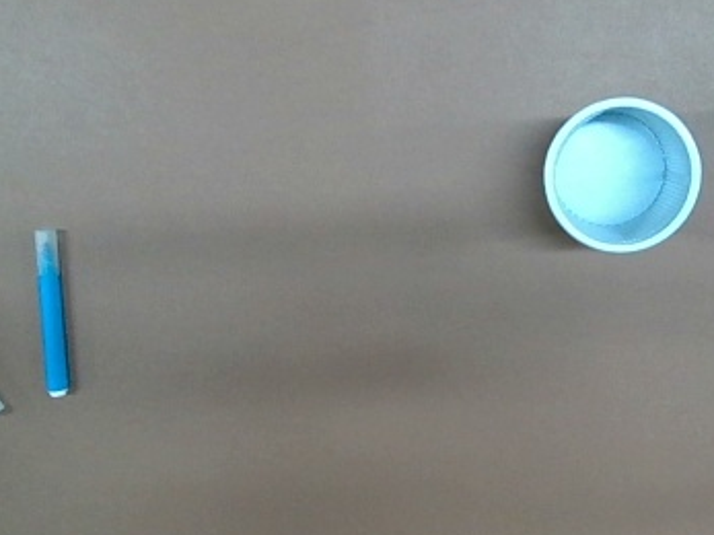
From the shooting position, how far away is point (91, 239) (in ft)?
2.074

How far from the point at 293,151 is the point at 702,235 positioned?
0.297m

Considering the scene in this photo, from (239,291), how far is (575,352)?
0.835 ft

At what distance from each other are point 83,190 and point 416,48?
0.887 feet

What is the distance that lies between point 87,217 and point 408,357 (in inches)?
10.34

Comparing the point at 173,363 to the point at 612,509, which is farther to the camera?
the point at 173,363

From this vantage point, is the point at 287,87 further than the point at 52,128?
No

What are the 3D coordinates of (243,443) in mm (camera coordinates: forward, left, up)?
(638, 88, -139)

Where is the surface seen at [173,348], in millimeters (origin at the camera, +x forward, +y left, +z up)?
(635, 139, -63)

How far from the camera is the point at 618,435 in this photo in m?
0.573

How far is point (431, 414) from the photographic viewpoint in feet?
1.972

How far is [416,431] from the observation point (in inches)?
23.86

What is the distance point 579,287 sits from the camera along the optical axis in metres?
0.560

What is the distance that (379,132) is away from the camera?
571 mm

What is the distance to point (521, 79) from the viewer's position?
1.781 feet

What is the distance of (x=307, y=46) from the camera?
57.1 centimetres

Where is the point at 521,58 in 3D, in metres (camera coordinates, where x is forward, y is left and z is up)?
(0.540, -0.113, 0.143)

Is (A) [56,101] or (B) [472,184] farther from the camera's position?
(A) [56,101]

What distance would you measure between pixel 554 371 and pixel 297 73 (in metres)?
0.283

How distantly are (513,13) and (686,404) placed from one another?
0.305 metres

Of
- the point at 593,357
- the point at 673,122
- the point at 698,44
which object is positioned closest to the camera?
the point at 673,122

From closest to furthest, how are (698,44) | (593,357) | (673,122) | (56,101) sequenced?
(673,122) → (698,44) → (593,357) → (56,101)

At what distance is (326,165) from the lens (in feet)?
1.913
